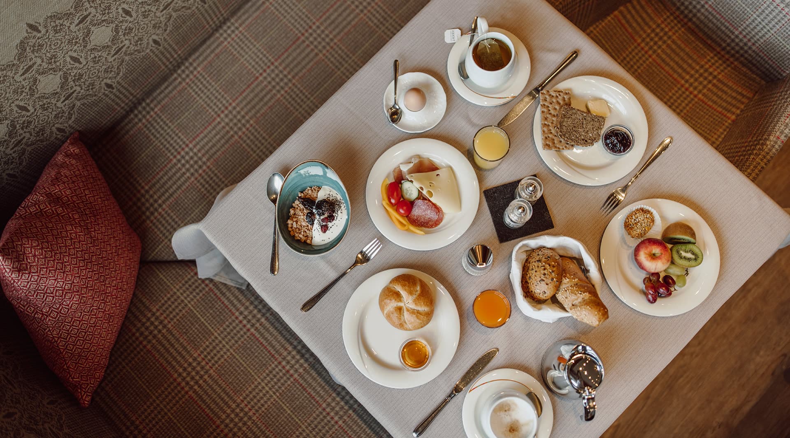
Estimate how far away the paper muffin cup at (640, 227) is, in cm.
114.9
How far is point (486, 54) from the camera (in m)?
1.16
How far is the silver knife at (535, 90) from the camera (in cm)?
119.7
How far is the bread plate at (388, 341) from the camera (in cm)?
112.0
